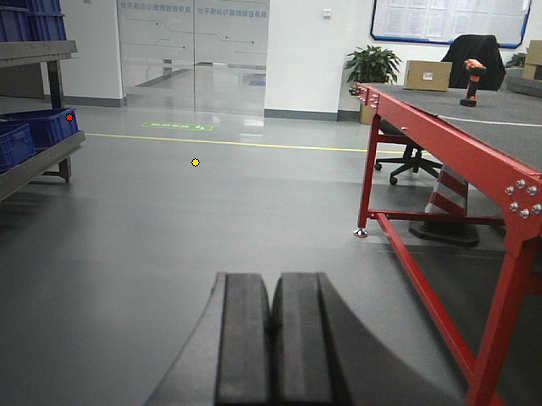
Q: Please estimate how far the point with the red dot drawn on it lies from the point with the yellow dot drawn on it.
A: 1.07 m.
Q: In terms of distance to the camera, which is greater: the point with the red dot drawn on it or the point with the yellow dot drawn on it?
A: The point with the yellow dot drawn on it.
